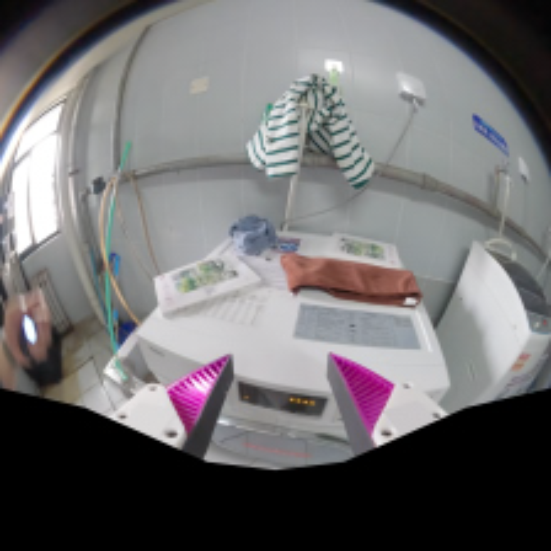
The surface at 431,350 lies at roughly 353 millimetres from the camera.
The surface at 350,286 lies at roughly 536 millimetres from the camera.
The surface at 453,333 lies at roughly 773 millimetres from the camera.
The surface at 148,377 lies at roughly 1146 millimetres from the camera.
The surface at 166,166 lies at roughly 773 millimetres from the camera.
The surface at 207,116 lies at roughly 641 millimetres from the camera.
